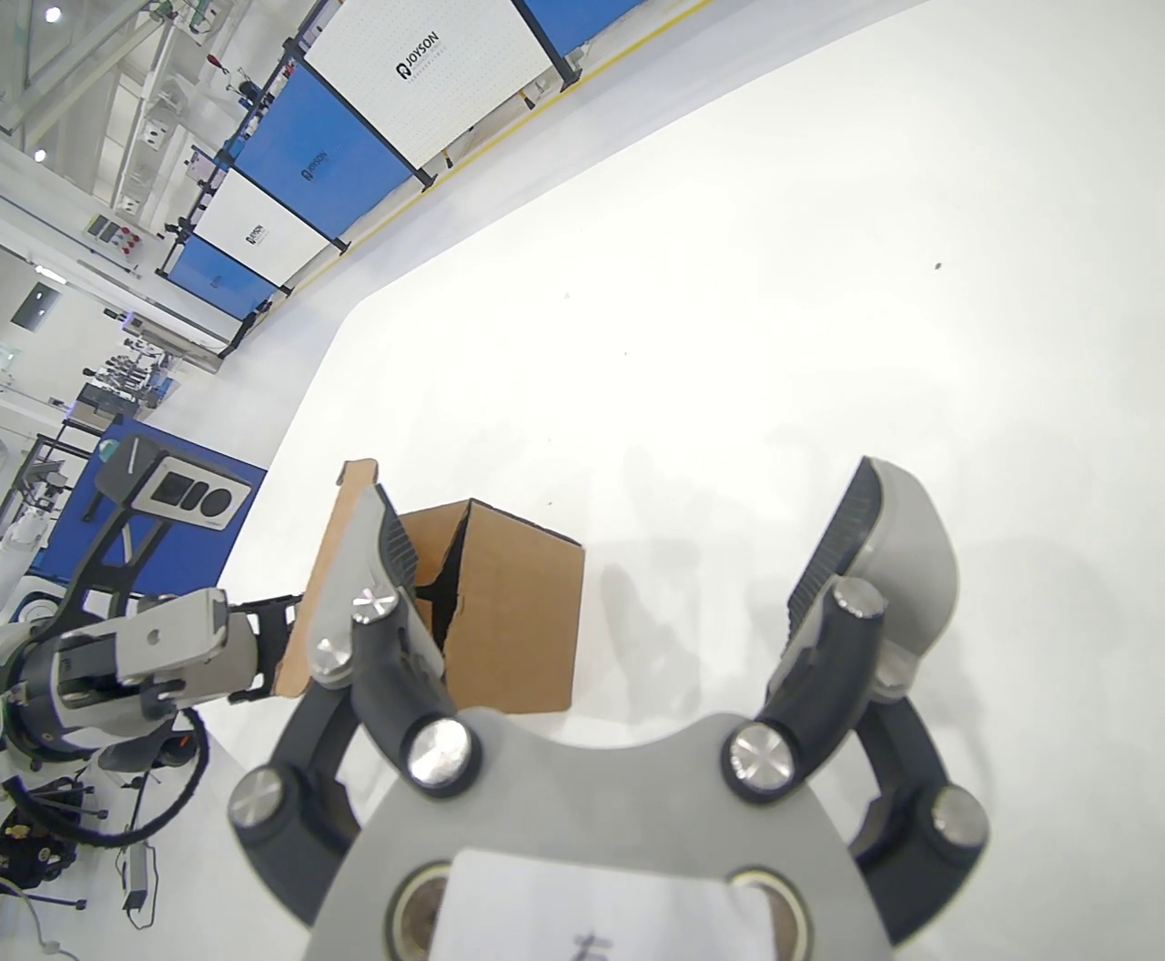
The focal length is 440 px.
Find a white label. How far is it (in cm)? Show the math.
Position in the image: (503, 909)
Endpoints: (441, 905), (767, 905)
Size in the image = 767 - 441 = 326 px
Actual size ≈ 3.4 cm
Depth = focal length · actual size / size in the image = 440 · 3.4 / 326 = 4.6 cm
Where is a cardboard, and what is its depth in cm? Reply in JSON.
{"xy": [499, 581], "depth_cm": 19.1}
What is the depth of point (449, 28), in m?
2.535
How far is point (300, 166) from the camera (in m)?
3.442
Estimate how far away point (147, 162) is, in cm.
378.2
